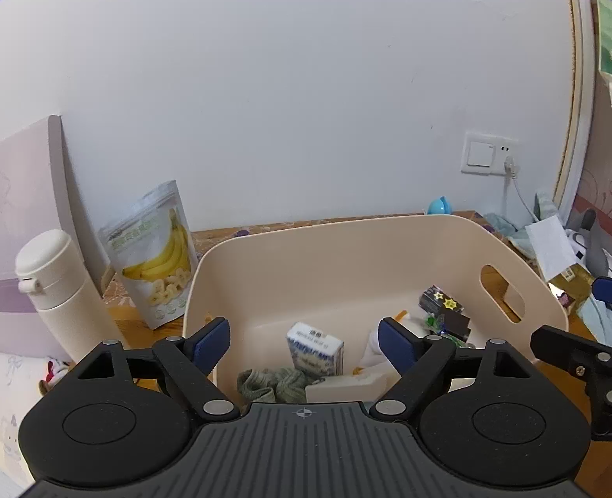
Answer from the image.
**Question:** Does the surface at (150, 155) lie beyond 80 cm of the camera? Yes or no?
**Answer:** No

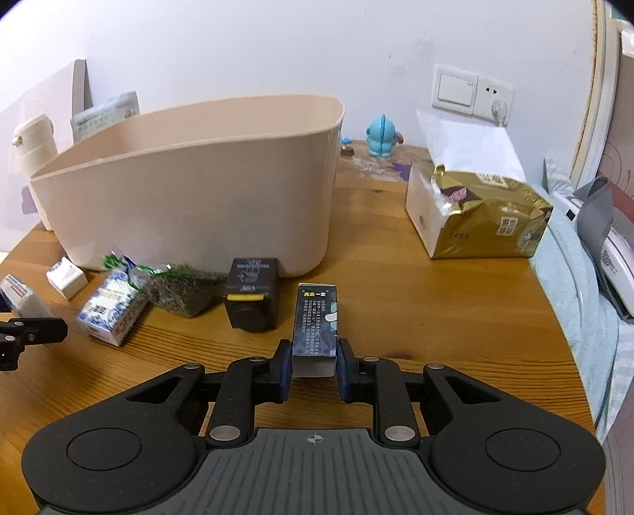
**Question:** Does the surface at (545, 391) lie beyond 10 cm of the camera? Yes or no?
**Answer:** Yes

